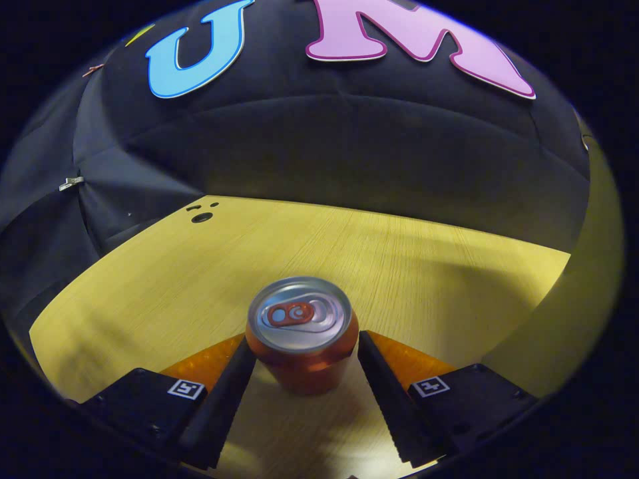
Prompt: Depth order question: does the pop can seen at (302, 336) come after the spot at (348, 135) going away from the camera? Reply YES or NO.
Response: NO

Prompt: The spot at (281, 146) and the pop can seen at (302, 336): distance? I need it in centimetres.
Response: Around 38.2 centimetres

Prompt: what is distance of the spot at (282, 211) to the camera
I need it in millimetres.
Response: Around 470 millimetres

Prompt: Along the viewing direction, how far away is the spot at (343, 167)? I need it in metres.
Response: Around 0.373 metres

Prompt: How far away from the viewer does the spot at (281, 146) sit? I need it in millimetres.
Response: Around 369 millimetres

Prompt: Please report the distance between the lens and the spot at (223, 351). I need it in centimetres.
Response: Around 10.2 centimetres

